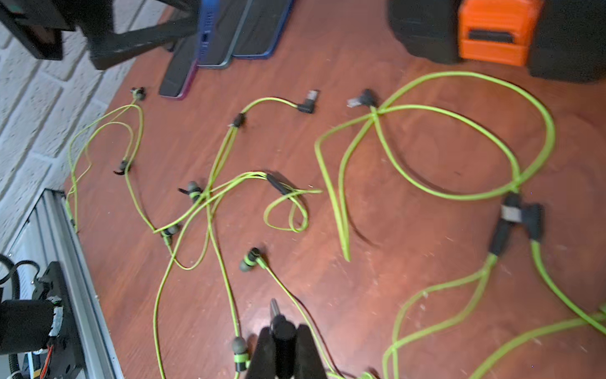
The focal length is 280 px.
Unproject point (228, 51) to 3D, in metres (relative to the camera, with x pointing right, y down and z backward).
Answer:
(-0.097, -0.166, -0.352)

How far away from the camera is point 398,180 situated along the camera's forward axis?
21.2 cm

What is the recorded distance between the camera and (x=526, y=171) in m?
0.176

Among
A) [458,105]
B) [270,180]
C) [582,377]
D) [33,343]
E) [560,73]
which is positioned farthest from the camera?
[33,343]

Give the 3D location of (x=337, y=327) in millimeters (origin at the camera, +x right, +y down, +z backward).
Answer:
(23, 91, -204)

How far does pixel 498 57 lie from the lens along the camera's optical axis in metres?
0.179

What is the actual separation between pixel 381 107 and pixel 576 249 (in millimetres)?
145

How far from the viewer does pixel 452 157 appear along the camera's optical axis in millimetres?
199

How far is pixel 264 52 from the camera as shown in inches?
12.40

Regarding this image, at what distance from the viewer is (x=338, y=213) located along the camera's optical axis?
0.743ft

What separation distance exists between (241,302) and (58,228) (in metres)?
0.424

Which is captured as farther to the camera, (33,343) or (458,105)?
(33,343)

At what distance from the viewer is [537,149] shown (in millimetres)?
177

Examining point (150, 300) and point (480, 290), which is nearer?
point (480, 290)

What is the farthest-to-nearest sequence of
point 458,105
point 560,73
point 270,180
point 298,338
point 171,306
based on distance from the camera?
point 171,306 → point 270,180 → point 458,105 → point 560,73 → point 298,338

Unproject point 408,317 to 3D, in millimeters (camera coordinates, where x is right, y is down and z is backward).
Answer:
(66, 76, -186)

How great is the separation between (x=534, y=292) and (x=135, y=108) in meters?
0.530

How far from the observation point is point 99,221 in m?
0.405

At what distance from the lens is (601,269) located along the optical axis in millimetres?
152

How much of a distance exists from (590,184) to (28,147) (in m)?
0.748

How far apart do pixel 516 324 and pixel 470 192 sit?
2.84 inches

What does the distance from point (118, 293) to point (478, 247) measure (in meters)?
0.380

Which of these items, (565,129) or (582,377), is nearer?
(582,377)
